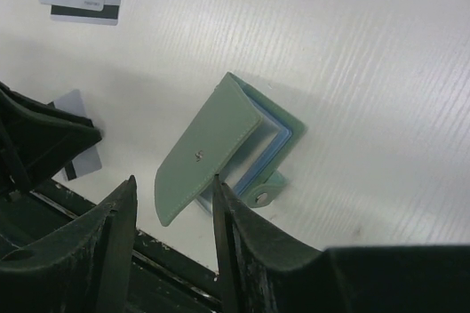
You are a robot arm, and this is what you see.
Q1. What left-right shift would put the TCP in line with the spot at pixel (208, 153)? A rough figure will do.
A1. Maybe 2cm right.

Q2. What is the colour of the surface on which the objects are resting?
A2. The surface is a pale, greyish white.

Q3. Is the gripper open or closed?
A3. The gripper is open.

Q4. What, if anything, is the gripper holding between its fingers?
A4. The gripper does not appear to be holding anything between its fingers.

